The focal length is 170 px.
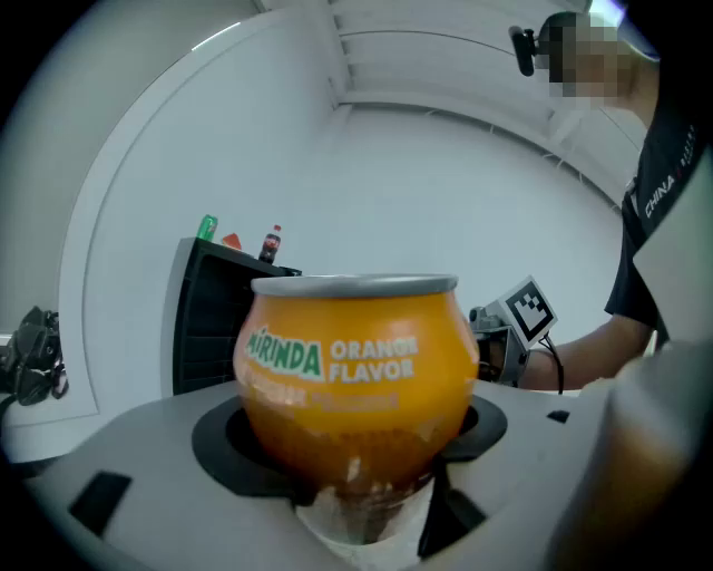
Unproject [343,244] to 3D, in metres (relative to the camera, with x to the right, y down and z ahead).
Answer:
(-0.087, -0.250, 1.019)

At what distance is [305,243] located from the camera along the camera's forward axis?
1.10m

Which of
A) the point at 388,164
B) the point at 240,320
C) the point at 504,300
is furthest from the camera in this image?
the point at 388,164

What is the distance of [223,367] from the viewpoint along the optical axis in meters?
0.69

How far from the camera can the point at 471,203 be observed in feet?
2.68

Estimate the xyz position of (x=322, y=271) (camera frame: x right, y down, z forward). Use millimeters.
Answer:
(-219, -85, 1032)

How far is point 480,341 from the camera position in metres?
0.16

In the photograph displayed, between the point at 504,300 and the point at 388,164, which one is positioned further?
the point at 388,164

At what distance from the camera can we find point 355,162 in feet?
3.50

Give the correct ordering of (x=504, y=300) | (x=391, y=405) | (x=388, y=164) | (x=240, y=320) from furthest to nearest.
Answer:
1. (x=388, y=164)
2. (x=240, y=320)
3. (x=504, y=300)
4. (x=391, y=405)

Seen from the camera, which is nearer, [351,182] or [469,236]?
[469,236]

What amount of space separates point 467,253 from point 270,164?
1.22 m

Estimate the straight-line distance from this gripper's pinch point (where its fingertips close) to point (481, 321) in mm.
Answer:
174

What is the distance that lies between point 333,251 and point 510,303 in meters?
0.97

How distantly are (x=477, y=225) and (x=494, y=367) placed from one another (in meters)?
0.92

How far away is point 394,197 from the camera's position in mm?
964

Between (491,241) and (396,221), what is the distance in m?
0.56

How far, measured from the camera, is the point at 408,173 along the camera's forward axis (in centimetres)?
95.8

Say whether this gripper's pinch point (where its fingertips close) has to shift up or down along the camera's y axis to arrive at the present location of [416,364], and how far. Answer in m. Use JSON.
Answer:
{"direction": "up", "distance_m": 0.025}

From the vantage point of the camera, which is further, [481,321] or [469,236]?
[469,236]

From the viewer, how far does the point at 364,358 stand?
5.4 centimetres

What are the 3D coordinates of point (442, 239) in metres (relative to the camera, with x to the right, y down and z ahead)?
(0.470, -0.255, 0.856)

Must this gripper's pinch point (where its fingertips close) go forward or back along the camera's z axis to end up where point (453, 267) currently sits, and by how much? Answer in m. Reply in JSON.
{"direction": "forward", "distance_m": 0.714}

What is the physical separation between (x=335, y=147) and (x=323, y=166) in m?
0.22

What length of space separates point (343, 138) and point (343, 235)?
0.92 metres

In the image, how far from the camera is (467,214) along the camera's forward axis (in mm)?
822

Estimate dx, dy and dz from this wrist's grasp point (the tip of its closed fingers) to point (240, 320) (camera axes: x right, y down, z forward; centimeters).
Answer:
(-59.5, 12.4, 62.2)
